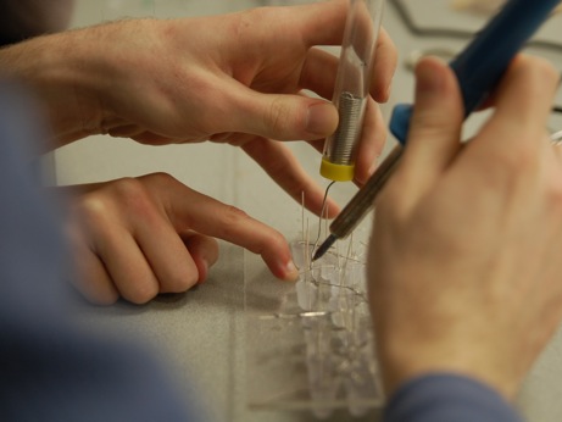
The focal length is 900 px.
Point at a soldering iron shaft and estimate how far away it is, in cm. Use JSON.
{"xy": [360, 203], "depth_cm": 35.7}
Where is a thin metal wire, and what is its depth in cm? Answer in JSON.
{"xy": [321, 217], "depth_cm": 44.1}
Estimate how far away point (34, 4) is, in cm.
54.1
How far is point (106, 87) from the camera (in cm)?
41.6
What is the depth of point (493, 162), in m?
0.282
